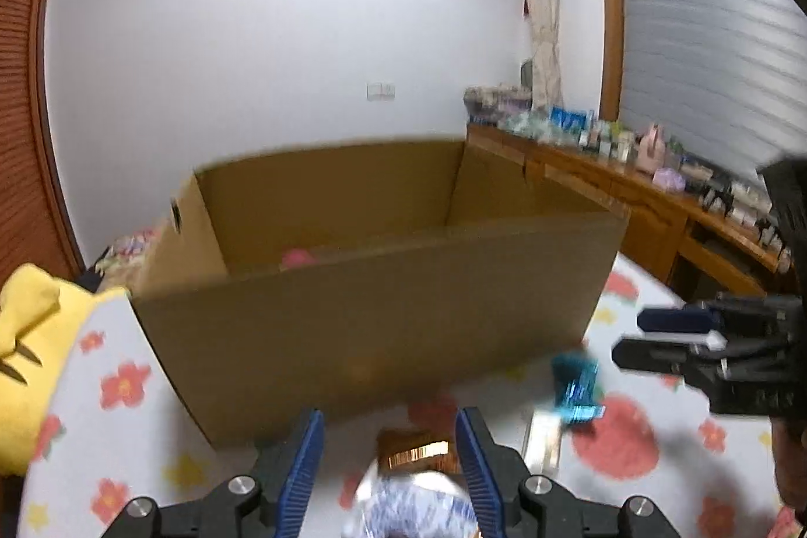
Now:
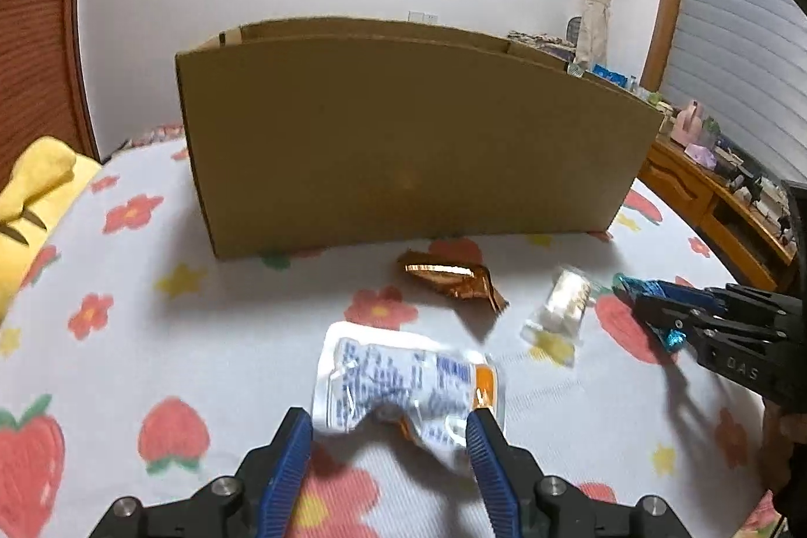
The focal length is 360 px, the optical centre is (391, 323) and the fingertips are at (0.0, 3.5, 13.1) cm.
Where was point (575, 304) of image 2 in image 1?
[552, 449]
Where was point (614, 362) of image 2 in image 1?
[592, 491]
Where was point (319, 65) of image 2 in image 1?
[269, 300]
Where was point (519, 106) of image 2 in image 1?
[473, 280]
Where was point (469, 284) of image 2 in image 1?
[450, 460]
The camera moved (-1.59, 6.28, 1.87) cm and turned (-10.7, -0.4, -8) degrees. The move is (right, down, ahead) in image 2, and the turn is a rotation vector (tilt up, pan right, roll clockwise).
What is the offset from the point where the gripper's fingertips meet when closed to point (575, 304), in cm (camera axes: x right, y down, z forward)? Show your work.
Match in image 1: (552, 449)
Lens distortion: too large to triangulate
Depth by eye ~ 18.1 cm
Right of the camera ~ 10.2 cm
Down from the camera ~ -1.1 cm
Offset = (right, down, depth) - fingertips = (10.2, -1.1, 18.1) - (0.0, 3.5, 13.1) = (10.2, -4.6, 5.0) cm
Is that point where the fingertips would close? no
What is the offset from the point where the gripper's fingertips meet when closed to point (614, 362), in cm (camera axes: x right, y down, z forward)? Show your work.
Match in image 1: (592, 491)
Lens distortion: too large to triangulate
Depth by eye ~ 17.6 cm
Right of the camera ~ 12.8 cm
Down from the camera ~ 2.2 cm
Offset = (right, down, depth) - fingertips = (12.8, 2.2, 17.6) - (0.0, 3.5, 13.1) = (12.8, -1.3, 4.5) cm
Is that point where the fingertips would close? no
